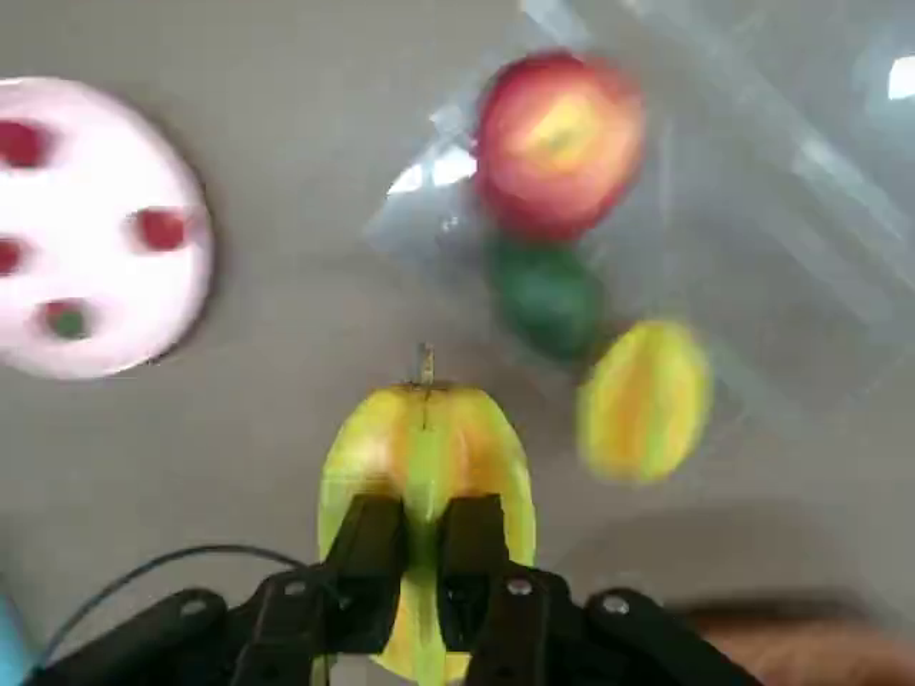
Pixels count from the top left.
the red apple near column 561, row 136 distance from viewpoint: 21.7 cm
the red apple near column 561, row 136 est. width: 6.6 cm
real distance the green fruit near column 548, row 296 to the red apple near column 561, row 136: 10.9 cm
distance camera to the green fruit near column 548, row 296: 31.1 cm
